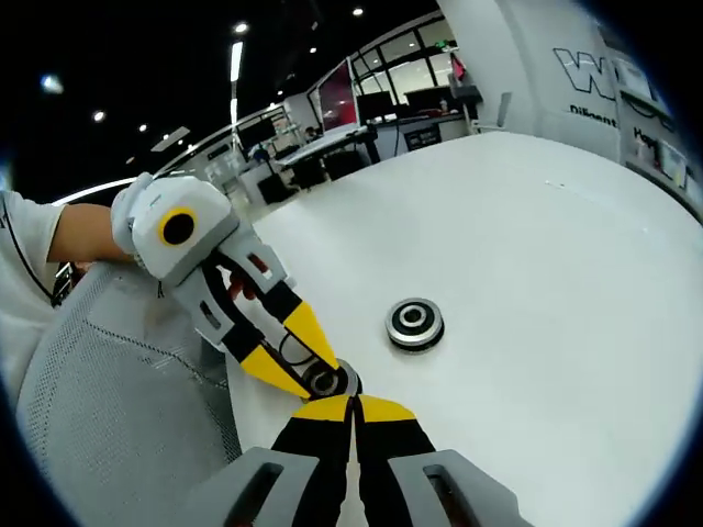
Point (513, 269) lies at a distance from the held wheel at (325, 380) of about 19.4 cm.
Point (293, 294) lies at a distance from point (276, 315) of about 1.8 cm.
Point (402, 109) lies at a distance from point (480, 210) of about 244.8 cm.
Point (476, 338) lies at a distance from point (372, 250) of about 16.0 cm.
The distance from the camera to the held wheel at (325, 380) is 14.4 cm.
From the camera's viewpoint, the closer of point (476, 338) and point (513, 269) is point (476, 338).
From the viewpoint of this photo, point (276, 315) is 14.7 cm away.
Seen from the camera, point (402, 109) lies at a depth of 197.0 cm.
